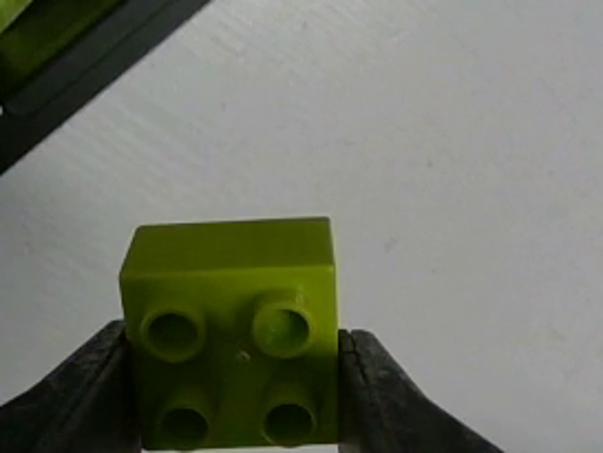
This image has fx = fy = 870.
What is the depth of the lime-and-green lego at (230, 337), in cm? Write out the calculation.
True span ≈ 3.4 cm
Endpoints: (225, 224), (235, 445)
Span in the image = √((235 − 225)² + (445 − 224)²) = 221 px
Distance from the camera = focal length × true span / span in the image = 870 × 3.4 / 221 = 13.4 cm
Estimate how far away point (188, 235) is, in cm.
13.6
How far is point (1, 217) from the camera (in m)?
0.30
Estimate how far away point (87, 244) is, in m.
0.32
